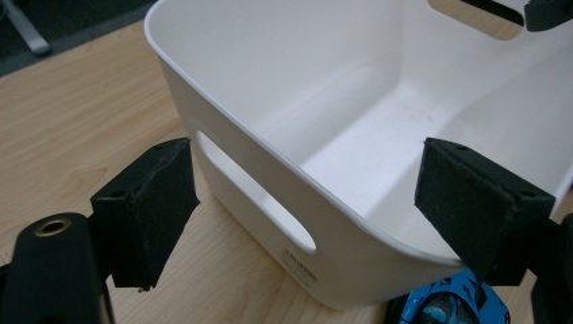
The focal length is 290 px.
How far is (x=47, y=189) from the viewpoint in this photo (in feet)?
0.798

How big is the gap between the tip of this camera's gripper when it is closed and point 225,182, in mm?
87

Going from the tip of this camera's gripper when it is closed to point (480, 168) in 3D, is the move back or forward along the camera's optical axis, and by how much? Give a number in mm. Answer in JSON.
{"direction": "back", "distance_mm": 29}

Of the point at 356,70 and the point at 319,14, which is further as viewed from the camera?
the point at 356,70

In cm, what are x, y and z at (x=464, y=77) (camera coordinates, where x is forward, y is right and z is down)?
(28.8, 17.6, -8.4)

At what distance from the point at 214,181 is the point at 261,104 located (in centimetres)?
9.4

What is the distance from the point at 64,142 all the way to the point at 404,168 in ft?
1.040

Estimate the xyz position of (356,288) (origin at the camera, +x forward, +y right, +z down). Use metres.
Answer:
(0.132, 0.031, 0.057)

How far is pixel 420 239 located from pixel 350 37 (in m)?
0.203

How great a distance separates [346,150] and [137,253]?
0.750ft

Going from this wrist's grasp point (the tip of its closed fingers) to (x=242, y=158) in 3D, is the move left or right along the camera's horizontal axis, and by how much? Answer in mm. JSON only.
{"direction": "left", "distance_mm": 22}

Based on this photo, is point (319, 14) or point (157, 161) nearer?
point (157, 161)

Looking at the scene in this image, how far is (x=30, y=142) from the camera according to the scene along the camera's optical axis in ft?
0.879

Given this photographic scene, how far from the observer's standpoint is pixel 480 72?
0.276 meters

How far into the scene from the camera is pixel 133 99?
1.001ft

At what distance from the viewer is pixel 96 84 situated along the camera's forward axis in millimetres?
314

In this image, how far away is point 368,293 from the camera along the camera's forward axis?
0.426 feet

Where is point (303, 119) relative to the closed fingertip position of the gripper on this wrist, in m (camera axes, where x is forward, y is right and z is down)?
(0.183, 0.012, -0.038)

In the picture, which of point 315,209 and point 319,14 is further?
point 319,14

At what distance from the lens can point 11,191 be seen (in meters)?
0.240

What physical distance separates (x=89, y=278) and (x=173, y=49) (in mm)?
144

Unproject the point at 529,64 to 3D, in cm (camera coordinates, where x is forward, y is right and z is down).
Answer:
(24.7, 20.5, -8.3)

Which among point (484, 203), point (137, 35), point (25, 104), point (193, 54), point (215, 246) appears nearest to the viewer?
point (484, 203)

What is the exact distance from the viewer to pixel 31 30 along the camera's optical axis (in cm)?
131.1

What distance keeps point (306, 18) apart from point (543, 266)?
23.1 centimetres

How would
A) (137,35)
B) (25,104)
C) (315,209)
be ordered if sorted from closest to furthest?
(315,209) → (25,104) → (137,35)

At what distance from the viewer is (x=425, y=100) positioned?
31.7 cm
